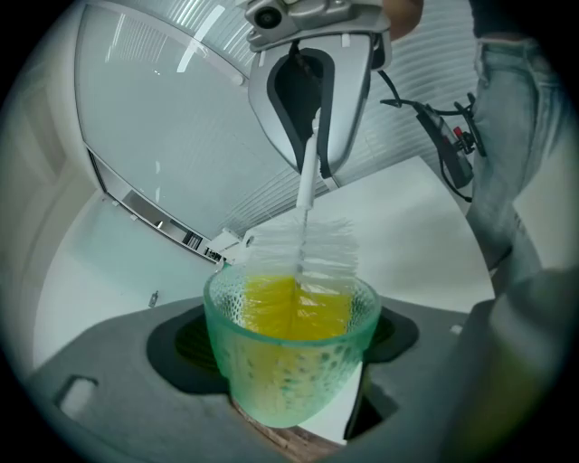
### What distance separates pixel (408, 243) from the camera?
0.21 m

### Give the depth of pixel (384, 186) relative to the camera.
0.30 m

### For this image, is the camera closer to pixel (351, 165) or not, when compared with pixel (211, 184)?
yes

### Let me know whether pixel (175, 240) is farther from the camera than 2.4 m.
no

### is pixel (407, 300) behind pixel (389, 218) depth-wise
no

### I want to know how far pixel (175, 240) is from pixel (407, 300).
2.33 m

